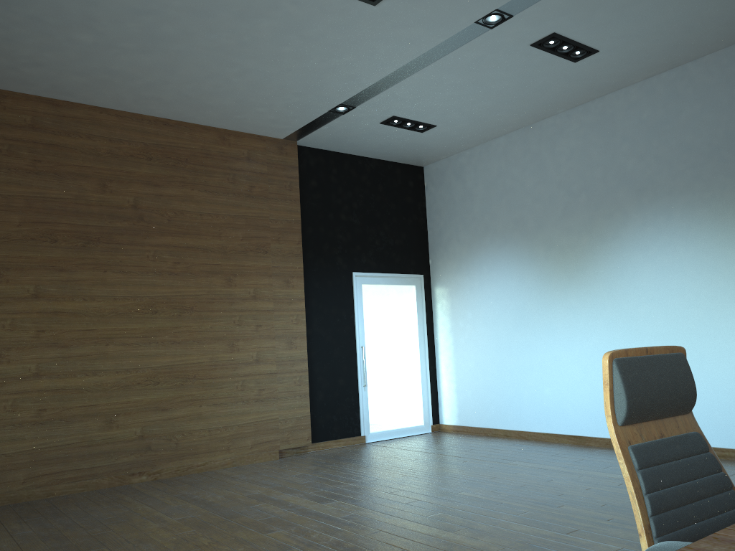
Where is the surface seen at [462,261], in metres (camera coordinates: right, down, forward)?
(1.26, -0.57, 8.41)

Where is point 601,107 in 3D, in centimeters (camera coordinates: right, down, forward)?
(249, -210, 676)

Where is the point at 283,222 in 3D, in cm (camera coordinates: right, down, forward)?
(-99, -97, 744)

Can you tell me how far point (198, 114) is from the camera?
6643 mm

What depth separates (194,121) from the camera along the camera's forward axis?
6834mm

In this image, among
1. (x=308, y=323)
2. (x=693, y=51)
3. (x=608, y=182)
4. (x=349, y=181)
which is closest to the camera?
(x=693, y=51)

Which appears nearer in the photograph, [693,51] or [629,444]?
[629,444]

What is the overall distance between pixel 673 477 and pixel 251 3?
4268 millimetres

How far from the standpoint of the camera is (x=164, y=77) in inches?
226

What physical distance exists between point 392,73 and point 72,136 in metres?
3.13

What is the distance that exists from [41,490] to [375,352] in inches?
161

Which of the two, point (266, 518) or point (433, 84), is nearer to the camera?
point (266, 518)

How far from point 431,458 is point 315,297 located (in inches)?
94.9

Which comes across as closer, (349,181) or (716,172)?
(716,172)

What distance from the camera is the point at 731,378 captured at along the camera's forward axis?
18.8ft

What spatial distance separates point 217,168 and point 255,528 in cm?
415

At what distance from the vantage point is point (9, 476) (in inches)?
219

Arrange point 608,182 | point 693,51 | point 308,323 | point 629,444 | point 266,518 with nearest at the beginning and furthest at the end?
1. point 629,444
2. point 266,518
3. point 693,51
4. point 608,182
5. point 308,323

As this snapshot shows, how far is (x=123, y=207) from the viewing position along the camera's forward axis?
20.9 feet

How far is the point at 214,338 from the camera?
6804 millimetres

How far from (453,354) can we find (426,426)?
105cm

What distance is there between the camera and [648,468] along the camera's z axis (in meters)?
1.70

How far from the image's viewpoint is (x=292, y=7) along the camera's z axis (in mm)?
4697
